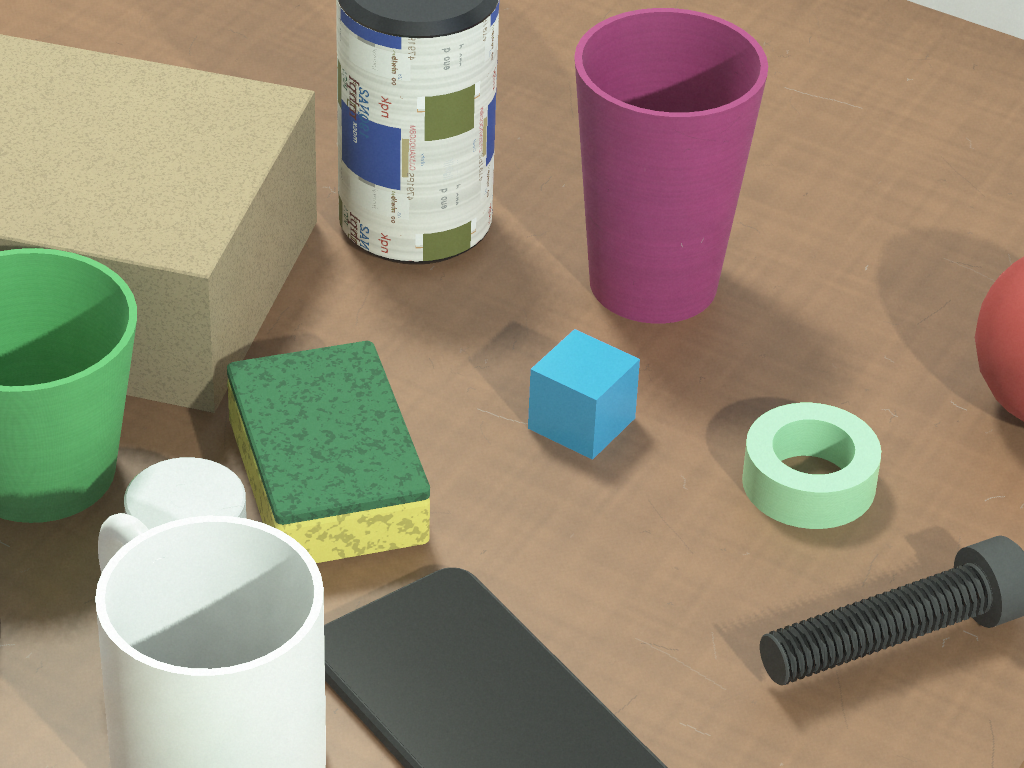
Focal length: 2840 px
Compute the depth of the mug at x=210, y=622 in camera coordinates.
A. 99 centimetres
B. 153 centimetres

A

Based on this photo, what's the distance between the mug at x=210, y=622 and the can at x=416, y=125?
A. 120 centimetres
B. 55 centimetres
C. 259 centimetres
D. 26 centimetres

D

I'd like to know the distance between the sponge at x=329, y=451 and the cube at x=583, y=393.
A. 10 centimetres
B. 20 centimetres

A

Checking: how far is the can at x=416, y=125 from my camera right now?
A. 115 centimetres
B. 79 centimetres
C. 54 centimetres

A

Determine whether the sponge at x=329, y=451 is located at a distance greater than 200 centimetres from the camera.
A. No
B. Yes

A

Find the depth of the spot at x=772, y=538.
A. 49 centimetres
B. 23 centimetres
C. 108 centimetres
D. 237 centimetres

C

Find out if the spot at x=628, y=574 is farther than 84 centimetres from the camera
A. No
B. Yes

B

